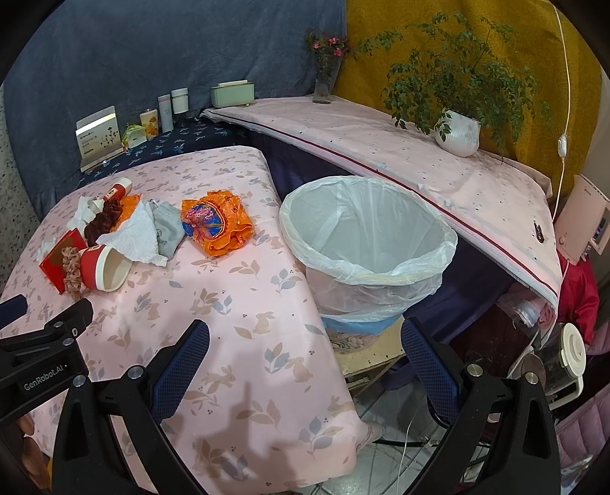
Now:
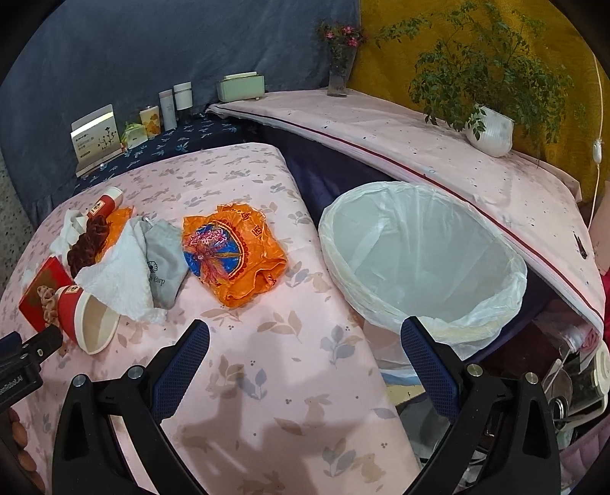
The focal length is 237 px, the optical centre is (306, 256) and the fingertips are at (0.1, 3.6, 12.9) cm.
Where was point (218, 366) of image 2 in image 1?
[200, 294]
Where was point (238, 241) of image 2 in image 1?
[221, 216]
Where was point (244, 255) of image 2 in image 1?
[224, 225]
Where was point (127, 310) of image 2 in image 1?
[139, 256]
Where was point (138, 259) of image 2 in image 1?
[150, 224]
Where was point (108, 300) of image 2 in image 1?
[125, 251]
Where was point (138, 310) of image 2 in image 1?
[148, 255]
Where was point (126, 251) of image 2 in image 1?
[139, 220]
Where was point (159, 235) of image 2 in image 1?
[163, 212]
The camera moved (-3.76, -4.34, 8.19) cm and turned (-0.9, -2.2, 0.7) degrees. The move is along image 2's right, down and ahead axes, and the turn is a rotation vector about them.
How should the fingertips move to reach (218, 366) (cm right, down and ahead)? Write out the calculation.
In image 1: (200, 294)
Lens distortion: too large to triangulate
Estimated depth ≈ 15.3 cm
Right of the camera ≈ -6.5 cm
Down from the camera ≈ 8.2 cm
From the fingertips = (right, down, depth) - fingertips = (-6.5, 8.2, 15.3) - (0.1, 3.6, 12.9) = (-6.6, 4.6, 2.4) cm
Is that point where the fingertips would close? no
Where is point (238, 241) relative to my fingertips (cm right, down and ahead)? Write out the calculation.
In image 1: (221, 216)
Lens distortion: too large to triangulate
Estimated depth ≈ 22.7 cm
Right of the camera ≈ -6.7 cm
Down from the camera ≈ -1.4 cm
From the fingertips = (right, down, depth) - fingertips = (-6.7, -1.4, 22.7) - (0.1, 3.6, 12.9) = (-6.8, -5.0, 9.8) cm
Is that point where the fingertips would close? no
